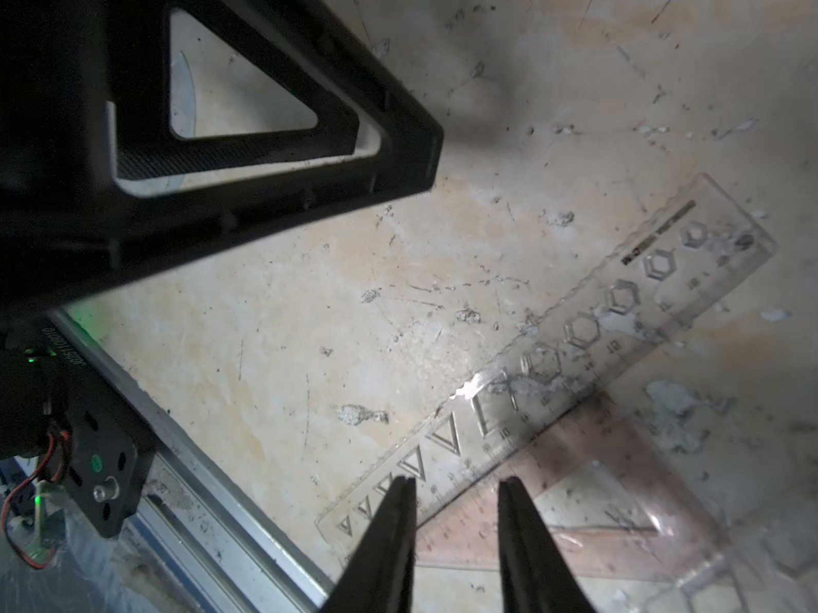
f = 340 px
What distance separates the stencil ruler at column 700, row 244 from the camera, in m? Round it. 0.11 m
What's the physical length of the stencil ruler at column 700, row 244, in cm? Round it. 21 cm
